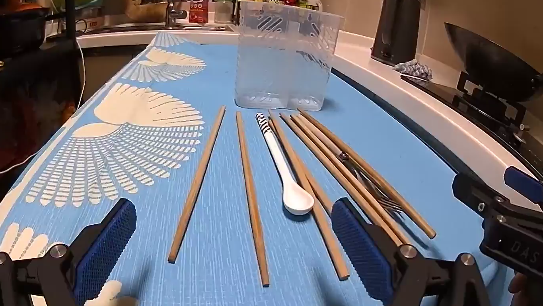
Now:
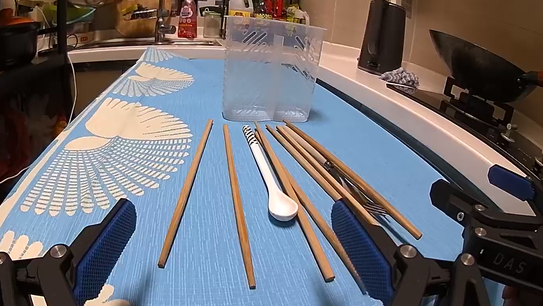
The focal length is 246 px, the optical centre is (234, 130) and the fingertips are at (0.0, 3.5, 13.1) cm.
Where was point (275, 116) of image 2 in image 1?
[288, 104]
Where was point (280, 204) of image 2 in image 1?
[295, 197]
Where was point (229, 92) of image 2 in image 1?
[242, 78]
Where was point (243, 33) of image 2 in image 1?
[258, 18]
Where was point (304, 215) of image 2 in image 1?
[319, 209]
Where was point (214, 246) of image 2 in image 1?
[226, 240]
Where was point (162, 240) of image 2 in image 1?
[172, 234]
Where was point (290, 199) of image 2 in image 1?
[305, 191]
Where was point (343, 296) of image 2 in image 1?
[356, 296]
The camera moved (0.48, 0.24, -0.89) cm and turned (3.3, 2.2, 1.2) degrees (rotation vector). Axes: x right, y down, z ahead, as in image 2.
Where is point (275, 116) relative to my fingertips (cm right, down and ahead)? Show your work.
Same point in image 1: (288, 104)
Lens distortion: small
With the camera's turn undone = (288, 104) rotated by (-3.3, -2.2, -1.2) degrees = (278, 117)
Shift in x = 278 - 275 = 3 px, too small to triangulate
Depth by eye ~ 38.5 cm
Right of the camera = (x - centre x) * depth / focal length = (275 - 234) * 38.5 / 246 = 6.4 cm
Down from the camera = (y - centre y) * depth / focal length = (116 - 130) * 38.5 / 246 = -2.2 cm
From the fingertips = (right, down, depth) - fingertips = (6.4, -2.2, 38.5) - (0.0, 3.5, 13.1) = (6.4, -5.7, 25.4) cm
If I closed now, would that point be between the fingertips? no
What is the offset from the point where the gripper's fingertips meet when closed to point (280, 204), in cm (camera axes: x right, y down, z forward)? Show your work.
Same point in image 1: (295, 197)
Lens distortion: small
With the camera's turn undone = (295, 197) rotated by (-3.3, -2.2, -1.2) degrees = (288, 211)
Shift in x = 288 - 280 = 8 px, too small to triangulate
Depth by eye ~ 19.3 cm
Right of the camera ~ 3.8 cm
Down from the camera ~ 6.1 cm
From the fingertips = (right, down, depth) - fingertips = (3.8, 6.1, 19.3) - (0.0, 3.5, 13.1) = (3.8, 2.6, 6.2) cm
If I closed now, would that point be between the fingertips? no
